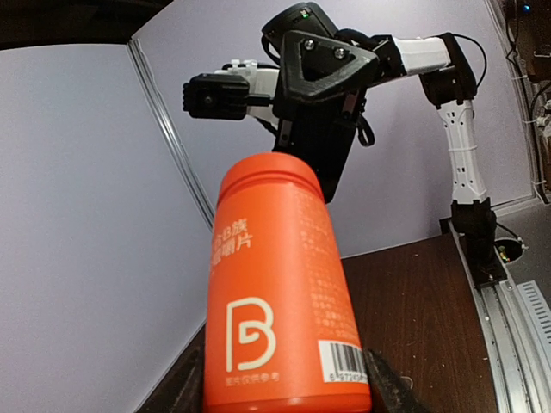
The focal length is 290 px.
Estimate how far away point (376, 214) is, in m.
0.793
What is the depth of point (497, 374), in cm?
29.3
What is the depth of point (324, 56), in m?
0.166
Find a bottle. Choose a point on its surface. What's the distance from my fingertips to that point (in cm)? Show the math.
Where the fingertips would meet: at (286, 365), depth ≈ 9.3 cm
Bottle: at (284, 353), depth ≈ 6.6 cm
Ahead = object depth − fingertip depth = 6.6 − 9.3 = -2.7 cm
Right of the fingertips ≈ -0.1 cm
Down from the fingertips ≈ -1.9 cm
Distance = √(ahead² + right² + down²) = √((-2.7)² + (-0.1)² + (-1.9)²) = 3.3 cm
